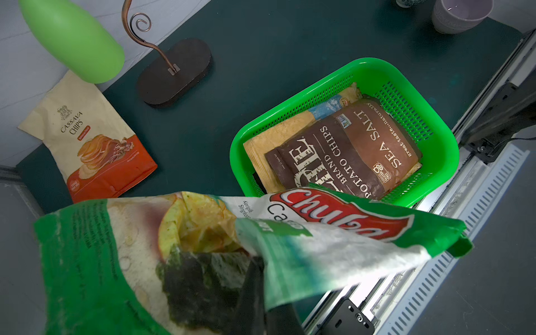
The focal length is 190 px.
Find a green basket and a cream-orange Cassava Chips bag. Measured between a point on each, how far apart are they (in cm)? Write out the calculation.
Green basket: at (380, 80), depth: about 39.0 cm
Cream-orange Cassava Chips bag: at (103, 158), depth: about 42.6 cm
Difference across the image: about 62.6 cm
Depth difference = 42.6 - 39.0 = 3.6 cm
Straight-line distance = sqrt(difference across the image^2 + depth difference^2) = sqrt(62.6^2 + 3.6^2) = 62.7 cm
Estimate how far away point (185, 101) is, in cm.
48.1
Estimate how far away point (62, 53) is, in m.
0.242
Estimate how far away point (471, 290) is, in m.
0.362
